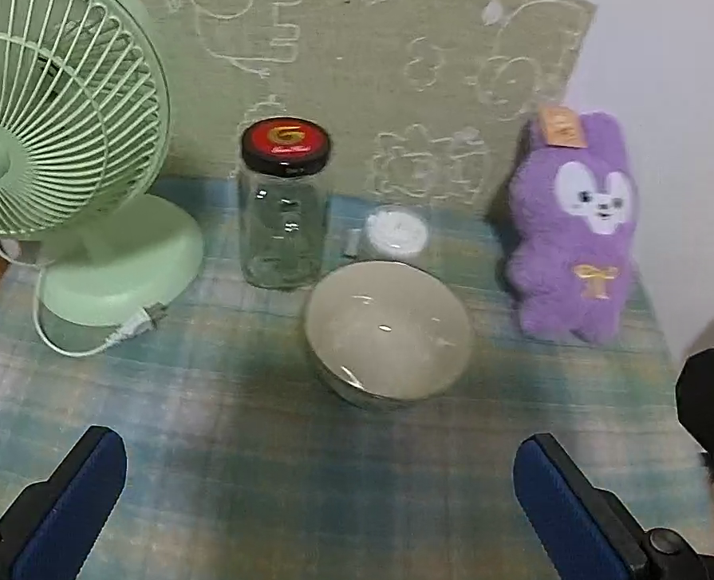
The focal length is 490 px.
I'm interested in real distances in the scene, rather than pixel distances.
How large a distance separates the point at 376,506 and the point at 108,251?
317 mm

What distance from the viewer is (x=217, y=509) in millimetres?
300

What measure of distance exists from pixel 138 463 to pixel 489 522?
25.7 centimetres

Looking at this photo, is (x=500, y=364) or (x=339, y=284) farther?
(x=500, y=364)

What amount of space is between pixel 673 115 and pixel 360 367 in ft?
1.38

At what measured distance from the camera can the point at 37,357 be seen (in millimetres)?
348

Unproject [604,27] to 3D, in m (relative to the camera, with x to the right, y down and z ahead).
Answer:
(0.234, -0.241, 0.366)

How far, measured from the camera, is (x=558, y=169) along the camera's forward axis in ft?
1.33

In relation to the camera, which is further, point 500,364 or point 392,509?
point 500,364

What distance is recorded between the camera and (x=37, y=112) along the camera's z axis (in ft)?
0.64

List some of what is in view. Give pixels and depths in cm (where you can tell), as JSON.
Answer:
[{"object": "bench", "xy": [231, 534], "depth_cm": 29.0}, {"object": "small round white container", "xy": [396, 231], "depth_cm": 40.8}, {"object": "glass jar", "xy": [283, 214]}]

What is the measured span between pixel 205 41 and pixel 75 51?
0.786ft

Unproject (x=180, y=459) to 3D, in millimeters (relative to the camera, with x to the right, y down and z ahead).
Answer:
(-124, 121, 319)

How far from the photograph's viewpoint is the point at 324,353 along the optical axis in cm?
34.5

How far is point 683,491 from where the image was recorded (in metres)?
0.35

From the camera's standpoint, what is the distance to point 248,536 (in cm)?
29.1

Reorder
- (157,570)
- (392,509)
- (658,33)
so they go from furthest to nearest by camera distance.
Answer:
(658,33) > (392,509) > (157,570)

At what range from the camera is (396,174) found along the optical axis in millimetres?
504
